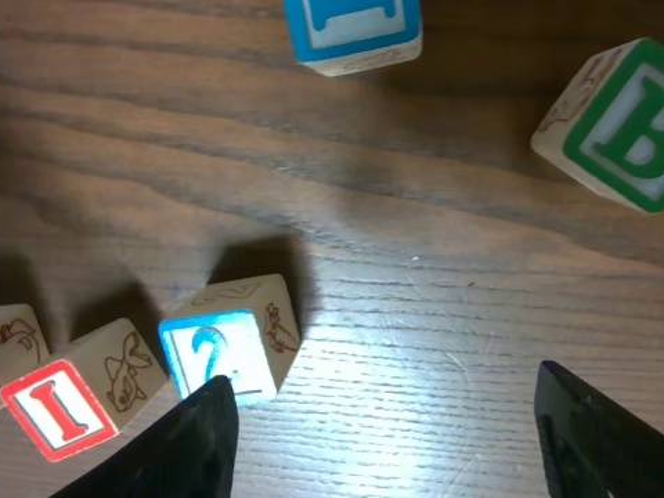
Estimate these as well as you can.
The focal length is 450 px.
Could you work out how far sideways the hand must move to line up with the small cube near (230, 332) (mm)?
Answer: 40 left
Follow the gripper's pointing line: does it get within 30 millimetres of the block near (356, 35)? Reply YES or NO.
Answer: NO
What's the approach distance from the fingertips to the block near (356, 35) (mm)? Leave out the unit.
Answer: 40
